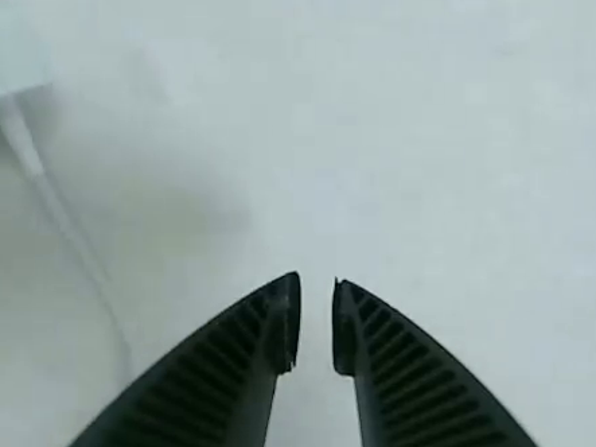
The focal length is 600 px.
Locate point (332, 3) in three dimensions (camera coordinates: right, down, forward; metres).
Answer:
(0.009, -0.055, 0.154)

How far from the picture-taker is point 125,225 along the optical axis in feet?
0.55

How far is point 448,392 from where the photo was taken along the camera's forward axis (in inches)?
3.84

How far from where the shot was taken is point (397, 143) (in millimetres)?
163

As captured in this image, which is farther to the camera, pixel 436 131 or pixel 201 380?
pixel 436 131

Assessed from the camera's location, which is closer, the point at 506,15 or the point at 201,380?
the point at 201,380

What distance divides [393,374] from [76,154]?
10.5cm

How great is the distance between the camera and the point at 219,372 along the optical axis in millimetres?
104

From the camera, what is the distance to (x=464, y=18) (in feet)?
0.51

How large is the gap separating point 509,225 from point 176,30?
0.342ft

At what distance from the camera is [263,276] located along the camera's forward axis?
6.84 inches

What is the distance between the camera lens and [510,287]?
0.578 ft

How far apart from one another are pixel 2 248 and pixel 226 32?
0.08m

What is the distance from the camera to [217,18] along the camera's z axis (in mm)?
155

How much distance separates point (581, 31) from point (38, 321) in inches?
6.64

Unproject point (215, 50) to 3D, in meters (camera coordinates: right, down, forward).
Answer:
(-0.021, -0.044, 0.157)

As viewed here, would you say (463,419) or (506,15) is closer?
(463,419)

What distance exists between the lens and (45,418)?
0.603ft

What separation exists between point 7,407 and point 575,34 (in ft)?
0.62

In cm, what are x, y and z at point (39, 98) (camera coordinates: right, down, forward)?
(-6.5, -3.1, 16.0)

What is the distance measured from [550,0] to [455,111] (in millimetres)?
37
